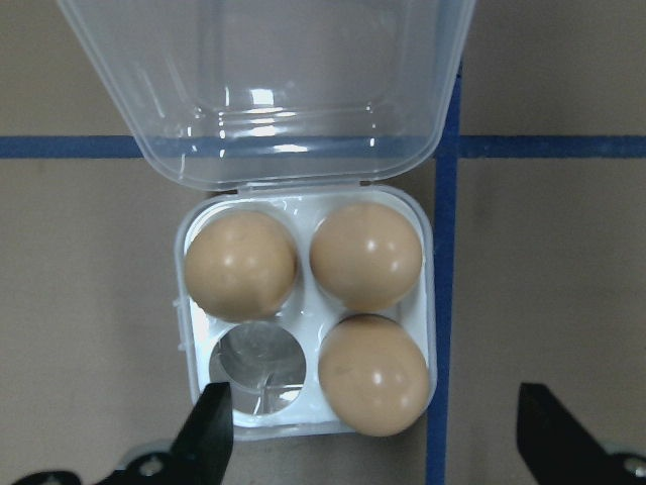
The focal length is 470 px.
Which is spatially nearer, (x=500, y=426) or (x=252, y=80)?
(x=252, y=80)

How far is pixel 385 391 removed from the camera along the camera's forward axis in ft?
0.54

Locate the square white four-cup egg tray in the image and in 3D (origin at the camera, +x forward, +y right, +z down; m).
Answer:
(193, 334), at (0.189, -0.054, 0.037)

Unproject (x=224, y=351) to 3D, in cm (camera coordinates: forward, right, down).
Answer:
(20.7, -4.5, 4.8)

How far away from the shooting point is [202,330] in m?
0.19

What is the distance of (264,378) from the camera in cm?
21.6

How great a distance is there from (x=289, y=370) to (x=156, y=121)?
0.12 meters

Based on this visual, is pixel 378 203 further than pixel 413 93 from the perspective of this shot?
No

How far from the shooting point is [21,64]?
20.4 centimetres

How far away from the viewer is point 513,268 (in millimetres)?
219

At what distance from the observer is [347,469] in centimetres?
23.1

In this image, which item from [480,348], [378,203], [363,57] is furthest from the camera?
[480,348]

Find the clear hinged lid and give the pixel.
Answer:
(264, 85)

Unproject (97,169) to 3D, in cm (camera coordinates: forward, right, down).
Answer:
(21.1, -10.4, -3.3)

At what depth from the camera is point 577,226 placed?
21.7 centimetres

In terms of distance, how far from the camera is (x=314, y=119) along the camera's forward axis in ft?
0.66

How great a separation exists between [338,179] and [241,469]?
151 mm

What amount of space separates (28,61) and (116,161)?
5.6 centimetres

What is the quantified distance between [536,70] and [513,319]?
0.11m
